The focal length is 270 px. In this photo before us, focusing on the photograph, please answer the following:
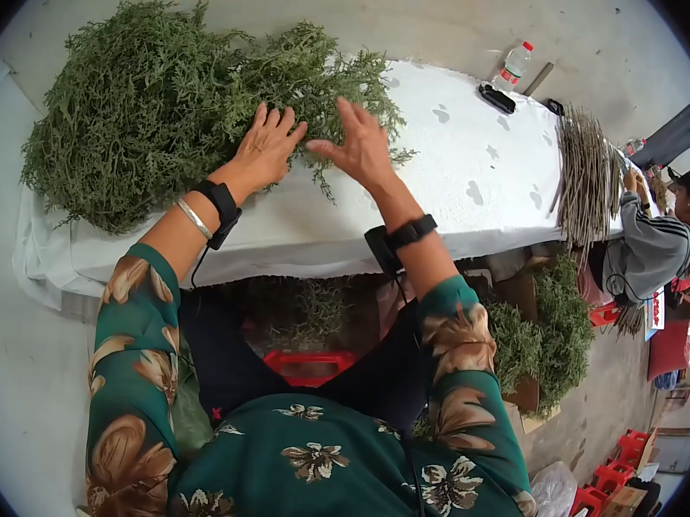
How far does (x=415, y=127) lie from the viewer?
51.0 cm

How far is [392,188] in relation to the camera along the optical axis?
1.068 feet

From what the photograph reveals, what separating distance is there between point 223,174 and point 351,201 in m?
0.224

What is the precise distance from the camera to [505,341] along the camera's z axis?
62.2 centimetres

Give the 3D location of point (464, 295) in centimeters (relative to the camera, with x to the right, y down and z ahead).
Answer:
(14.9, 4.5, 30.2)

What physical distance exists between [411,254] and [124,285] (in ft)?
1.099

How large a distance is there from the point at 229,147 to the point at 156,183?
0.139 m

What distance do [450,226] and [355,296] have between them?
0.624 meters

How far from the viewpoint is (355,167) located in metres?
0.331

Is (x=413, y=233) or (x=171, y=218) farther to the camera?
(x=413, y=233)

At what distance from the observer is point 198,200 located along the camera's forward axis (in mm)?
271

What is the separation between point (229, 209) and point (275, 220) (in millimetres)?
130

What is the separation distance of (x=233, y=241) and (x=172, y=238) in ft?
0.566

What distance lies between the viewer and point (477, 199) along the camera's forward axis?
481 mm

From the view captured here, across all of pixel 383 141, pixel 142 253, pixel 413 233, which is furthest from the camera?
pixel 383 141

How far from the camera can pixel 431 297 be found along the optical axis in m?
0.312

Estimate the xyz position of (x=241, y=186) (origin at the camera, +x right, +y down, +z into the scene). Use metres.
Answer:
(-0.132, -0.094, 0.315)

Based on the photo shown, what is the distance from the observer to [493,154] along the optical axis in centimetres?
52.2

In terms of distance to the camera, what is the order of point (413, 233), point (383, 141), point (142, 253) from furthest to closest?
point (383, 141)
point (413, 233)
point (142, 253)

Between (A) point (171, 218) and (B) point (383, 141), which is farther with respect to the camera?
(B) point (383, 141)

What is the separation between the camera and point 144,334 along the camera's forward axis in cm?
18.8

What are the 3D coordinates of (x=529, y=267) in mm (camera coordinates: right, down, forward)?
(633, 26, 749)
